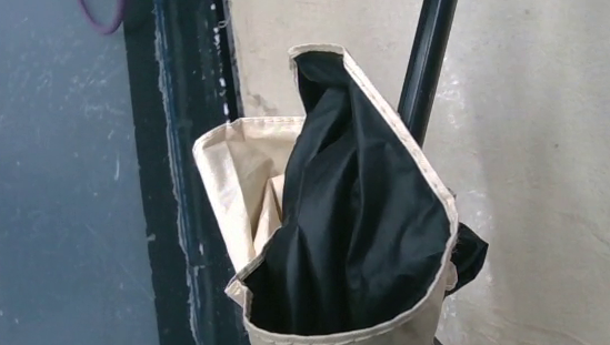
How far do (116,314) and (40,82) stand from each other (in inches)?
10.37

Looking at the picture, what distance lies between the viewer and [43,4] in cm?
54.2

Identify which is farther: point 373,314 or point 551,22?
point 551,22

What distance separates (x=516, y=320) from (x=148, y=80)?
339 mm

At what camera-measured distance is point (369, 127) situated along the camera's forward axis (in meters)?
0.096

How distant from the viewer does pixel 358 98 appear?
0.099m

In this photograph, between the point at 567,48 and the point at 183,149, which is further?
the point at 183,149

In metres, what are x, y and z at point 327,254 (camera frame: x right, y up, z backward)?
(0.004, -0.015, -0.087)

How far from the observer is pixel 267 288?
0.094 m

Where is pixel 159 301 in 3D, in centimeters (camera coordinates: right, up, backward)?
(-11.9, -10.7, -41.1)

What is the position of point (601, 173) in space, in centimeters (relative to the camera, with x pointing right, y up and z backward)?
(13.7, 0.0, -20.7)

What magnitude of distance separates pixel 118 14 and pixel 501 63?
347 millimetres

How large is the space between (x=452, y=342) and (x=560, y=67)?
154 mm

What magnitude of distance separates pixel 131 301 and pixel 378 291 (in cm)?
40.2

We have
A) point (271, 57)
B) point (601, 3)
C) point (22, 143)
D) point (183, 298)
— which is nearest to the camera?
point (601, 3)

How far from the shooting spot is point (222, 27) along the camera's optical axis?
14.75 inches

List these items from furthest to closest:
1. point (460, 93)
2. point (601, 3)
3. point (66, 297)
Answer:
point (66, 297) > point (460, 93) > point (601, 3)

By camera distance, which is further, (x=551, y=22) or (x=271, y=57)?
(x=271, y=57)

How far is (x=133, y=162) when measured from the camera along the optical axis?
17.15 inches

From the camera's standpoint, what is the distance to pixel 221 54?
1.224 ft

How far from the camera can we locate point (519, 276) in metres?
0.230

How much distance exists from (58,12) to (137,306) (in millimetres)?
308

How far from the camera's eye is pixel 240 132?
0.142 metres
